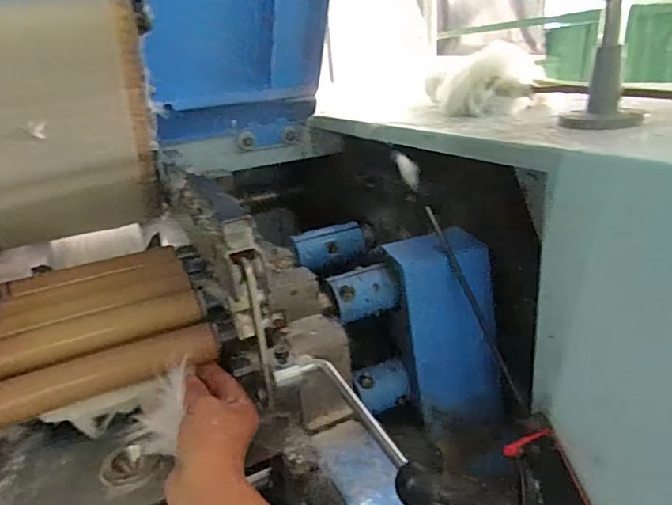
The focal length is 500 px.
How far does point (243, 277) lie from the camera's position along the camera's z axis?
0.400 m

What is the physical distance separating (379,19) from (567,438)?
0.982 m

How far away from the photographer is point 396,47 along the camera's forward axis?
1150mm

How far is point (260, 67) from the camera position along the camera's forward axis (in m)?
0.687

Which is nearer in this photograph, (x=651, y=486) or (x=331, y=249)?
(x=651, y=486)

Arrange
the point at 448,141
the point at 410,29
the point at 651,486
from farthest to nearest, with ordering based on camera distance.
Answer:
the point at 410,29, the point at 448,141, the point at 651,486

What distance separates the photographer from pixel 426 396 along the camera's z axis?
56.1cm

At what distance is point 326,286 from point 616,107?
12.99 inches

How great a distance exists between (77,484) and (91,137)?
0.310 meters

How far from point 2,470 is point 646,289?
0.554 metres

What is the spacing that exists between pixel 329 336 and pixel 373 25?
0.918 metres

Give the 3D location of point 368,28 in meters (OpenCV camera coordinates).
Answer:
(0.076, -0.515, 1.154)

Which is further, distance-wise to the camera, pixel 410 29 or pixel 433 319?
pixel 410 29

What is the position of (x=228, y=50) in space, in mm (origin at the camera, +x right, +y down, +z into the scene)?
(-143, -267, 661)

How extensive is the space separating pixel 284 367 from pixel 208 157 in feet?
1.441

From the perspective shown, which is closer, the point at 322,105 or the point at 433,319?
the point at 433,319

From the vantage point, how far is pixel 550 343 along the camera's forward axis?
0.453m

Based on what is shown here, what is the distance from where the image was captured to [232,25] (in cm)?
64.4

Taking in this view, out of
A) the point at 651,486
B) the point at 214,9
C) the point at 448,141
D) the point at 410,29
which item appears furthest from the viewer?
the point at 410,29

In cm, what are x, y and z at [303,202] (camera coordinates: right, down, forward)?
(-7.1, -10.8, 107.8)

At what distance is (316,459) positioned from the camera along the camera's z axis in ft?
1.407

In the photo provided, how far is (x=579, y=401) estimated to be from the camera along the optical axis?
442mm

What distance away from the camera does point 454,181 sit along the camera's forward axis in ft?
1.934
